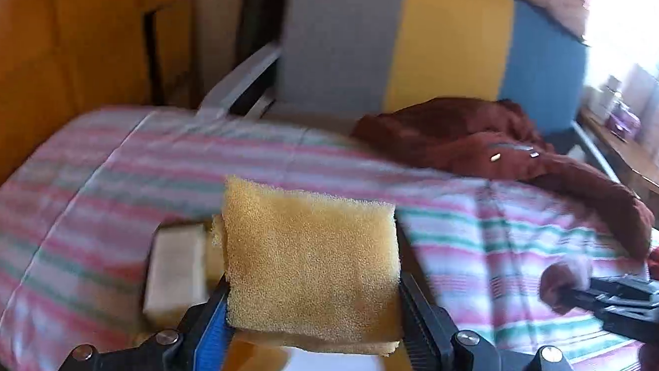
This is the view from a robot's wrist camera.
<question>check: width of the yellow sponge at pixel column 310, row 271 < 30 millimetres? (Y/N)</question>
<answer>N</answer>
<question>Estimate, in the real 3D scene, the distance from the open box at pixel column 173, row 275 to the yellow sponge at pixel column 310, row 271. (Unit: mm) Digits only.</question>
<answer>205</answer>
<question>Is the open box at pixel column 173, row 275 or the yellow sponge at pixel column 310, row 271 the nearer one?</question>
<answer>yellow sponge</answer>
